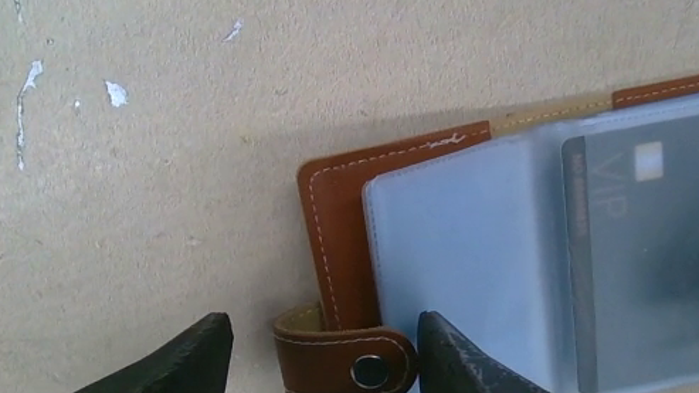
What is the fingertip distance to the dark grey card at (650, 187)? No need to be exact. Answer: approximately 11 cm
